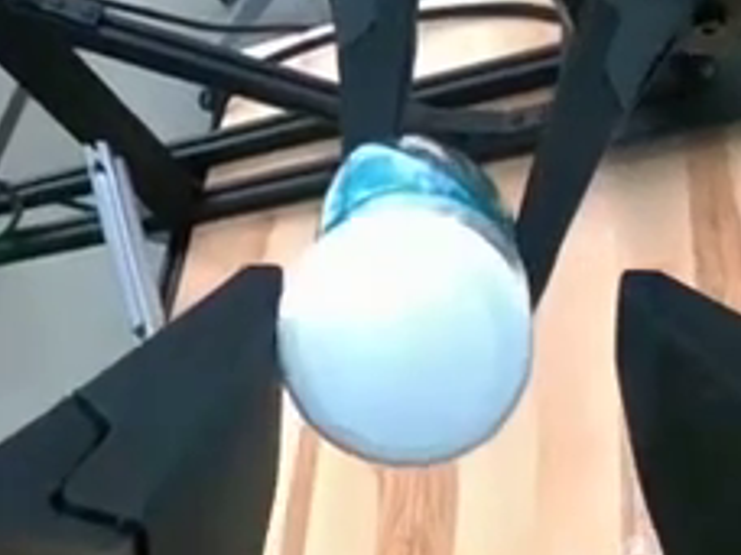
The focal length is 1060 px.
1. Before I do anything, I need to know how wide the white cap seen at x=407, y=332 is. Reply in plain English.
Side to side, the width of the white cap seen at x=407, y=332 is about 0.9 in.
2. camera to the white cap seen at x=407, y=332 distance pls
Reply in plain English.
The estimated depth of the white cap seen at x=407, y=332 from the camera is 3.6 in.
